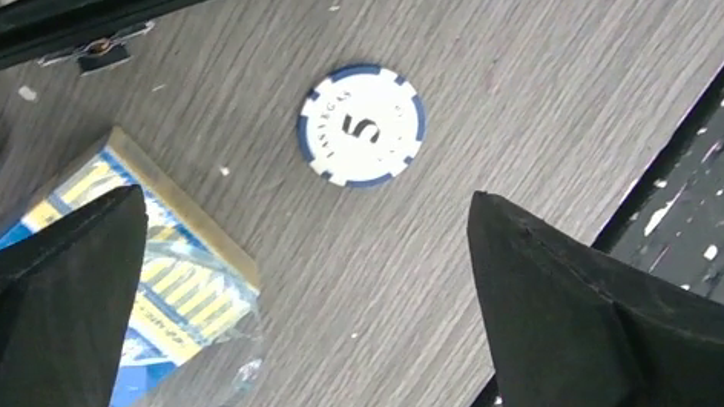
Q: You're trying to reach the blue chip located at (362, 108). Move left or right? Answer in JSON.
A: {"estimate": "right"}
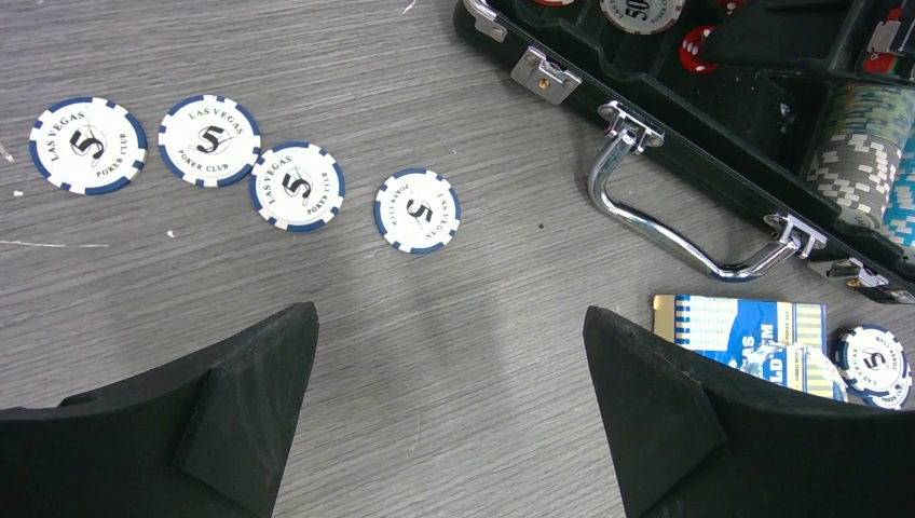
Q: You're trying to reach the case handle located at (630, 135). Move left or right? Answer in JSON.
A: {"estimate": "right"}
